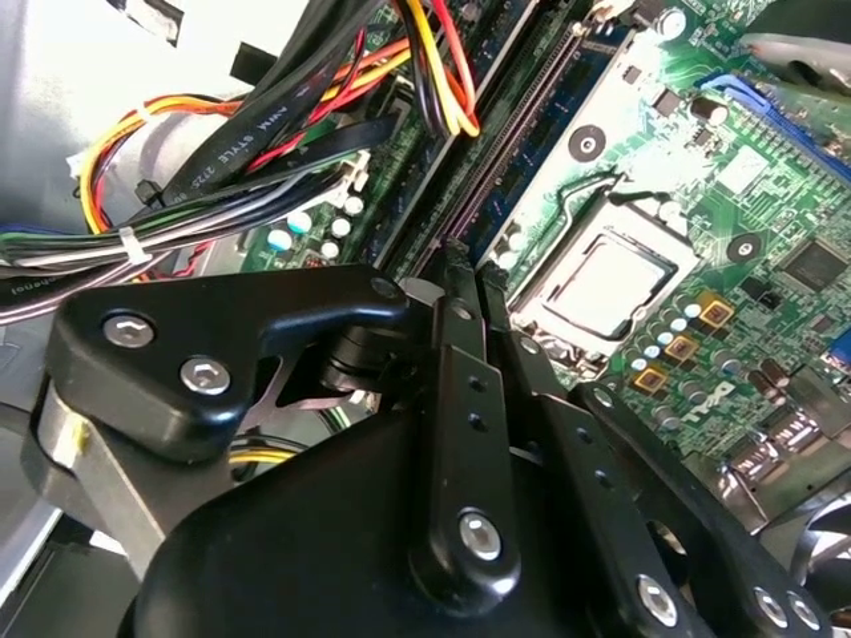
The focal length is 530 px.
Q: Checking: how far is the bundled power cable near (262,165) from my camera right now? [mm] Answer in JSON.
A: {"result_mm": 114}
